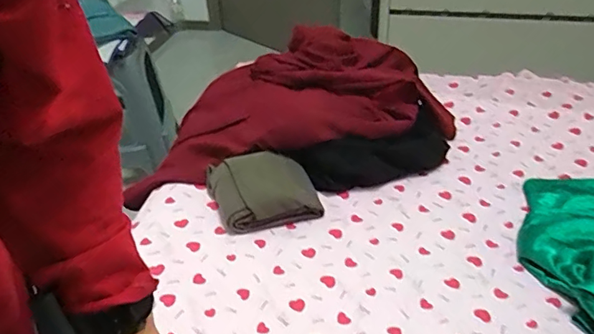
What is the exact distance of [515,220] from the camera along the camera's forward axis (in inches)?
31.84

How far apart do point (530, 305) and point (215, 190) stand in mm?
499

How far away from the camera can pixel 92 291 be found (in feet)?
1.233

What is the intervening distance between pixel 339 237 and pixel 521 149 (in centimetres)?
42.8

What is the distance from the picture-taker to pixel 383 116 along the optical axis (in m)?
0.883

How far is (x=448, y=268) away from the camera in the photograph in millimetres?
725

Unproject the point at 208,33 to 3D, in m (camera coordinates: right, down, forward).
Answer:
(-0.450, -0.674, 2.529)

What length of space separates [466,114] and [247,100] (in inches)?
17.95

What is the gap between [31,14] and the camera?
0.248 m

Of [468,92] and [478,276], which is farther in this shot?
[468,92]

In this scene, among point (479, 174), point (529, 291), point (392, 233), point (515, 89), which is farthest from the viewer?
point (515, 89)

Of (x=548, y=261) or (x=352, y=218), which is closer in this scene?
(x=548, y=261)

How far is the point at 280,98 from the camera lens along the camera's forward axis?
3.040 ft

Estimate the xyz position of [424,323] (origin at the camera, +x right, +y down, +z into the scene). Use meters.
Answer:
(0.167, 0.205, 0.652)

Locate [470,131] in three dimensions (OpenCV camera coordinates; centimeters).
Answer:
(35.2, -7.1, 101.1)

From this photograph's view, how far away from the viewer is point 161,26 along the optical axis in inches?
64.14

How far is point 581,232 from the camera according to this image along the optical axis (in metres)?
0.728

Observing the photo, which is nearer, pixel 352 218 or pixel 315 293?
pixel 315 293

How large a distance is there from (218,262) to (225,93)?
15.18 inches

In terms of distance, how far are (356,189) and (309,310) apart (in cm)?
26.3

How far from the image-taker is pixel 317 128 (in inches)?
34.79

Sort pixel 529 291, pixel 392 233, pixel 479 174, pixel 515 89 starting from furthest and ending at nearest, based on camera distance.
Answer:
pixel 515 89 > pixel 479 174 > pixel 392 233 > pixel 529 291

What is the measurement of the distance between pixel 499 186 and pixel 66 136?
0.746m
